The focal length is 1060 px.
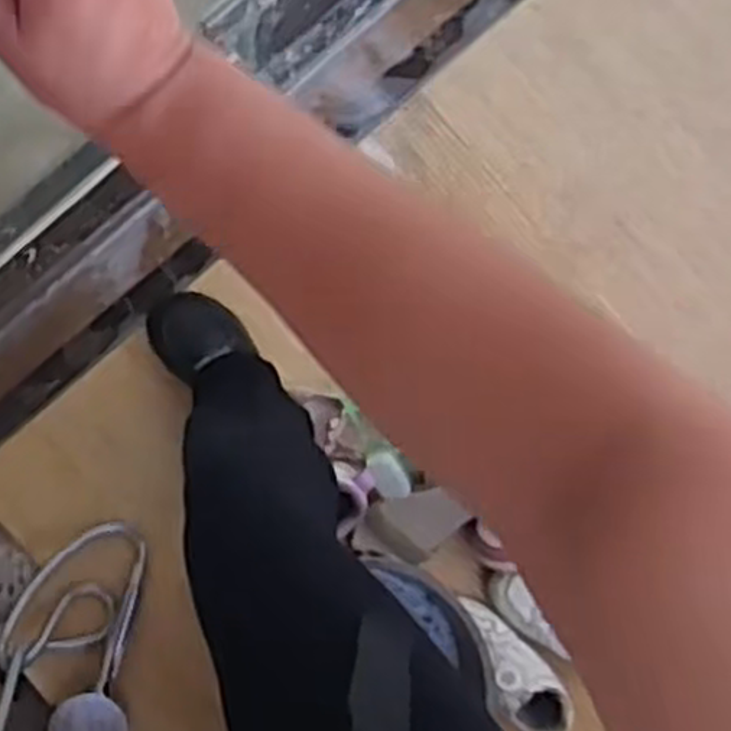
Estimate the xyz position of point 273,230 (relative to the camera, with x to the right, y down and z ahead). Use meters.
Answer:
(-0.033, -0.048, 0.374)

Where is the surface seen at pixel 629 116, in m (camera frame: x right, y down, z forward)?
(0.306, -0.303, 1.341)

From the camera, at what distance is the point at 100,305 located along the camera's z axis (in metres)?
1.327

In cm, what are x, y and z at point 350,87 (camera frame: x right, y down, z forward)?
(-2.3, -35.1, 133.3)

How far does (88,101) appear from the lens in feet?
1.200

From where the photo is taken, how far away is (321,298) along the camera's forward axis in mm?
380

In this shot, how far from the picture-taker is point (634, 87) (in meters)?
1.333

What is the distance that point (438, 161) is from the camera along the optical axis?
4.397ft

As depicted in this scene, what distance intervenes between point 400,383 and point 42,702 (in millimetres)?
1071

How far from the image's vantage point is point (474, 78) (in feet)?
4.435

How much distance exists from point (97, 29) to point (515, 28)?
109.8 centimetres

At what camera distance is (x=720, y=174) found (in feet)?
4.570

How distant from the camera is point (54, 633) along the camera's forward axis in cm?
128.5

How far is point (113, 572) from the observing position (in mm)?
1312

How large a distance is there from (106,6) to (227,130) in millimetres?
60
